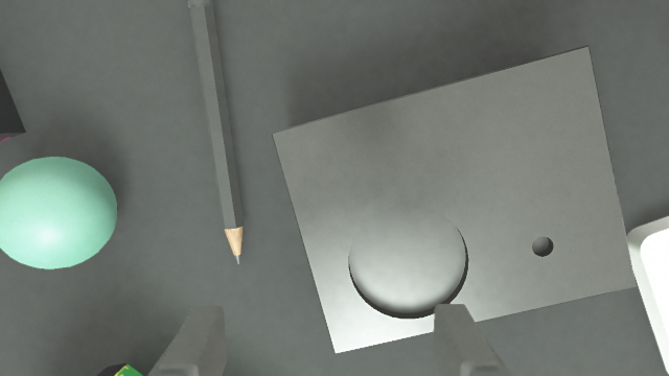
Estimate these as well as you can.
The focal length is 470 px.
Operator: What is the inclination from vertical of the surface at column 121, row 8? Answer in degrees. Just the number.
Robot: 90
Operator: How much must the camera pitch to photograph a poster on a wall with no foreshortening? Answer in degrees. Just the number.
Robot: 81
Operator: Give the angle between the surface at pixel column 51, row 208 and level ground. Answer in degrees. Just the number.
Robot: 36
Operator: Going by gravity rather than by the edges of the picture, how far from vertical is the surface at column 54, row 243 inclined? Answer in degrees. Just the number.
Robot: 53
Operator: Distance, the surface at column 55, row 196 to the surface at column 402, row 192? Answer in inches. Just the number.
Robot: 4
